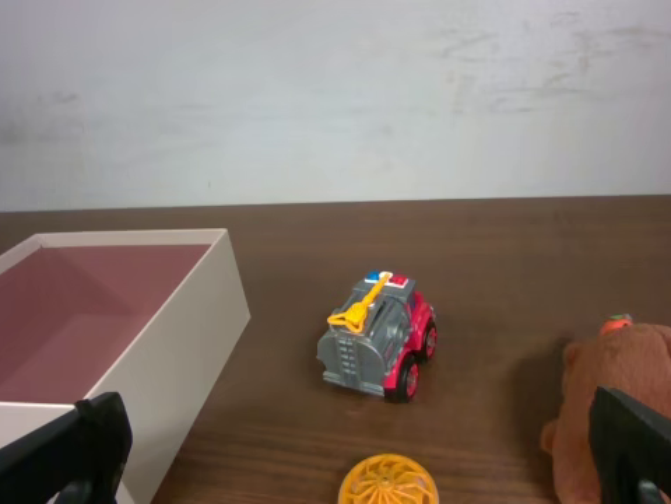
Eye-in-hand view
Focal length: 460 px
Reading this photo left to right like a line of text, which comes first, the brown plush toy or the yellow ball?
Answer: the yellow ball
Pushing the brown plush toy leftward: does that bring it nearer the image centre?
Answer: yes
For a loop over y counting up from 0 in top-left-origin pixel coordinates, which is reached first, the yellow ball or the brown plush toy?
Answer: the brown plush toy
